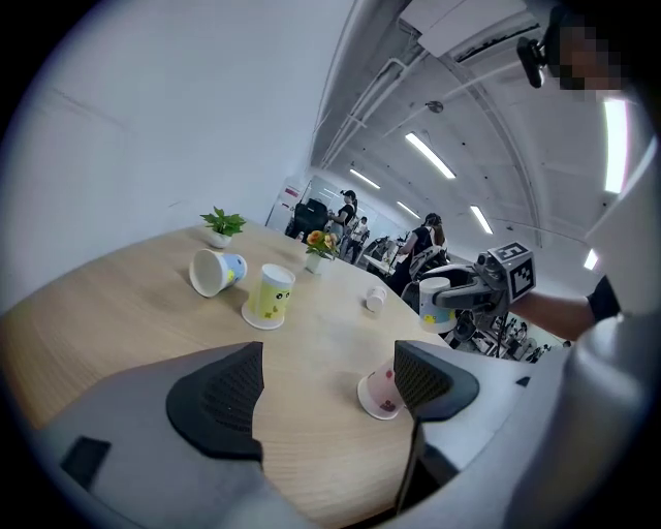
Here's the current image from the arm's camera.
Operator: Estimate how far the pink-patterned cup at <379, 393> lies from point <224, 246> in the physical scene. Tell me briefly.
Robot: About 46.4 centimetres apart.
Operator: Could you figure out which of point <258, 135> and the pink-patterned cup at <379, 393> is farther away? Tell me briefly.
Robot: Probably point <258, 135>.
Operator: Give the 3D distance separating point <233, 259> and point <274, 287>. Tell me briefly.
Robot: Best guess: 10.4 centimetres.
Operator: For point <233, 259> and point <434, 245>, which is farther from the camera? Tell me briefly.
Robot: Point <434, 245>.
Operator: Checking: how far is point <264, 150> from my camera right now? Tell me briefly.
Robot: About 79.8 centimetres.
Operator: distance camera point <274, 287>
Answer in a sentence.
Robot: Point <274, 287> sits about 20.6 centimetres away.
Operator: Taking depth into account, what's the distance between point <252, 244> and point <258, 135>? Answer in a sentence.
Robot: The distance is about 59.3 centimetres.
Operator: Let me know whether point <224, 246> is farther from the camera than 20 centimetres. Yes or no?
Robot: yes
